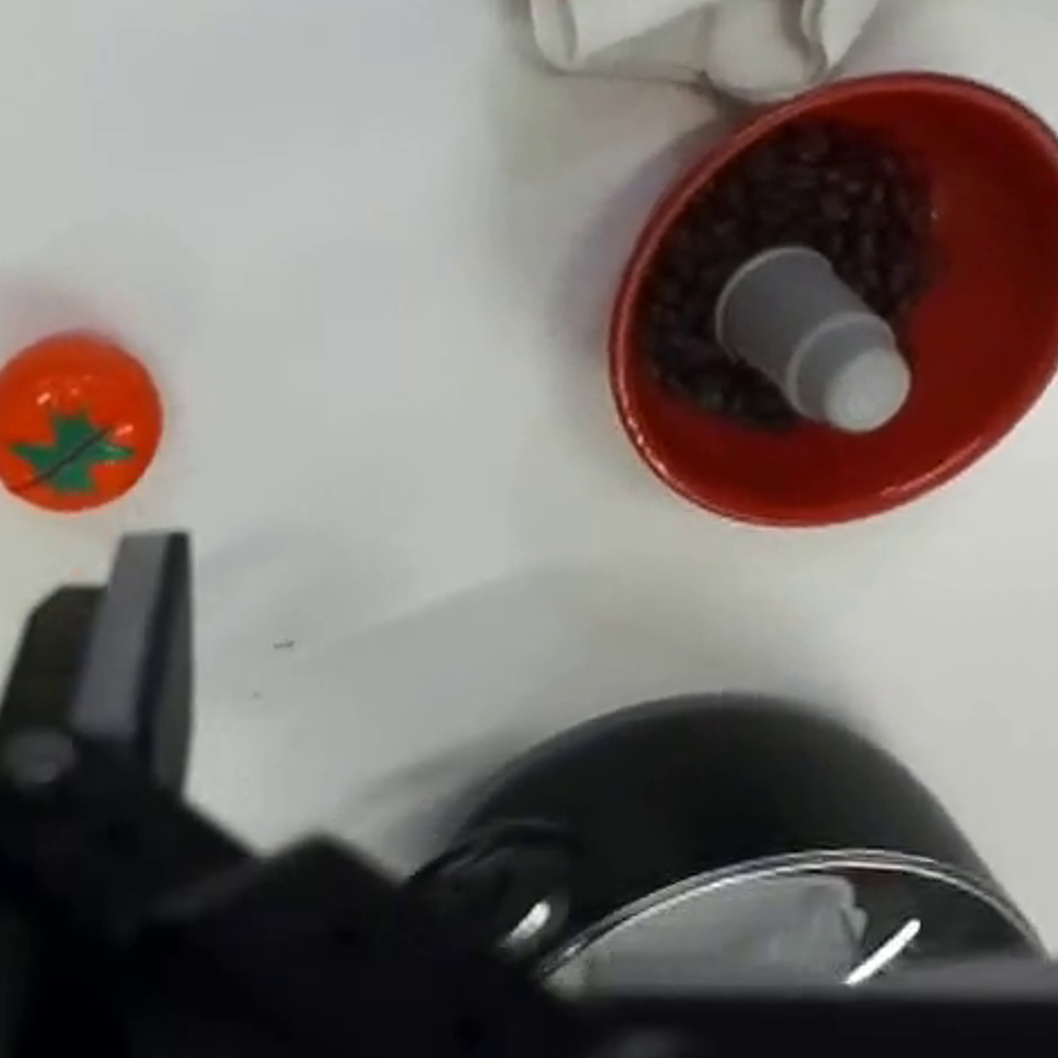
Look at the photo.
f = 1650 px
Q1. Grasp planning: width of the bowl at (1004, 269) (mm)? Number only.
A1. 163

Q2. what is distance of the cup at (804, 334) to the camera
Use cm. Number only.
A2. 53.9

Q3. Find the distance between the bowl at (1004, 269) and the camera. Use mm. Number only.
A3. 573

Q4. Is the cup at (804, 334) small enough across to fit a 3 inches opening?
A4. yes

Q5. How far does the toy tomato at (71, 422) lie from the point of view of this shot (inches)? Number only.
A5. 20.9

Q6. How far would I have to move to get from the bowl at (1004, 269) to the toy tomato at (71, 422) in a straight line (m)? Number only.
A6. 0.324

